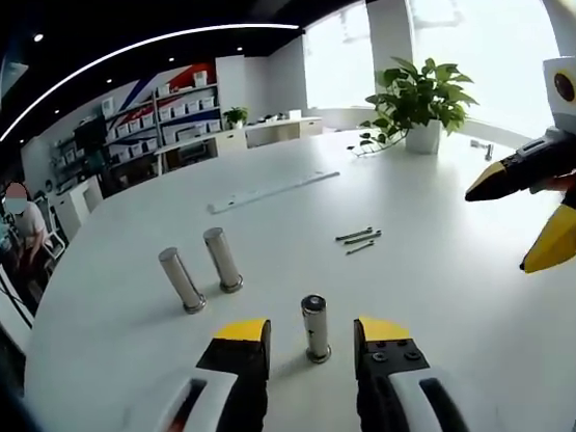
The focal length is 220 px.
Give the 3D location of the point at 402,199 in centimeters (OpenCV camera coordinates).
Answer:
(19.7, -2.9, 34.5)

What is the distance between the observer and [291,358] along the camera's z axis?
14.0 cm

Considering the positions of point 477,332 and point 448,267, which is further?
point 448,267

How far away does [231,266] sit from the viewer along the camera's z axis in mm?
205

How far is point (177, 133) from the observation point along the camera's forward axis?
388.3 centimetres

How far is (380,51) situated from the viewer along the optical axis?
2.085 meters

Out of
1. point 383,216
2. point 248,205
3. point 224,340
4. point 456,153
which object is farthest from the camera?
point 456,153

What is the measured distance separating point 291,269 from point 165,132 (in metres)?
5.254

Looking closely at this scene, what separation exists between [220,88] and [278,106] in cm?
153.5

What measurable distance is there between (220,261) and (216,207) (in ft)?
0.760

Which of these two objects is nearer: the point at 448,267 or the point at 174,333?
the point at 174,333

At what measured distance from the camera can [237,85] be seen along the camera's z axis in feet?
15.219

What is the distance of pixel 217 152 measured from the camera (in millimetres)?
2700

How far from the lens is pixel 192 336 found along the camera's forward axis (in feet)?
0.536

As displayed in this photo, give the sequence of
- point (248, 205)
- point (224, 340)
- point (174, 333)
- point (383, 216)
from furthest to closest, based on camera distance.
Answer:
point (248, 205), point (383, 216), point (174, 333), point (224, 340)

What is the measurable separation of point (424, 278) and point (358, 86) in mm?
3483

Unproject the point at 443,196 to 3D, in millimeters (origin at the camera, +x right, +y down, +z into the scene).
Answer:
(293, -40, 342)

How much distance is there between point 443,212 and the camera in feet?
0.956

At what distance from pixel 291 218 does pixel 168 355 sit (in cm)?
25.0

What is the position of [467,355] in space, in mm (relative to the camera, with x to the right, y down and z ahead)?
(136, 108, 100)

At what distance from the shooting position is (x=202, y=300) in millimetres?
199

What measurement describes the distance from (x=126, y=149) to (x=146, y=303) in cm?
534.5

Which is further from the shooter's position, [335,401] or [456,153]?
[456,153]
